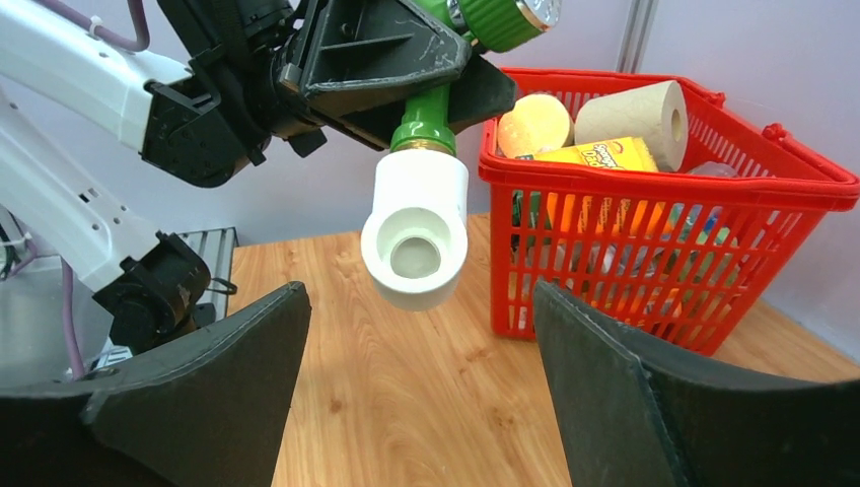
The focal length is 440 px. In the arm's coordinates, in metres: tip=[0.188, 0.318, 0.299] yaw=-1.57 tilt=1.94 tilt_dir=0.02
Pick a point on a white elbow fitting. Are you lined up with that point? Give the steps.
White elbow fitting: at (413, 233)
Spot straight below the gripper: (408, 293)
Error right in the image ~ 0.001 m
Error up in the image ~ 0.003 m
Image right, in the arm's axes = (cos(yaw), sin(yaw)) = (cos(-1.57), sin(-1.57)) = (0.001, -1.000)
Image up, in the arm's axes = (-sin(yaw), cos(yaw)) = (1.000, 0.001)
Move = error right * image right + error up * image up = 0.001 * (0.001, -1.000) + 0.003 * (1.000, 0.001) = (0.003, -0.001) m
Goal = tip + move = (0.188, 0.318) + (0.003, -0.001) = (0.191, 0.317) m
Length of the move = sqrt(0.003**2 + (-0.001)**2) = 0.003 m
Lined up (within 0.02 m)? 0.003 < 0.02, so yes
